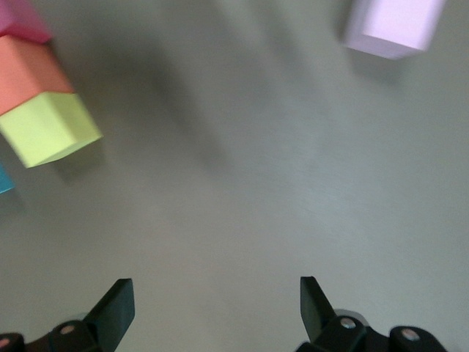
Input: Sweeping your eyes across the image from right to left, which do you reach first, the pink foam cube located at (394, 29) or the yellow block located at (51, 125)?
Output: the pink foam cube
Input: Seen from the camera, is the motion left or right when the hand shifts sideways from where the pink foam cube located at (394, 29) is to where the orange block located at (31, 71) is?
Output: left
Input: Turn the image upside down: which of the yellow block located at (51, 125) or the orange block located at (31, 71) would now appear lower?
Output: the orange block
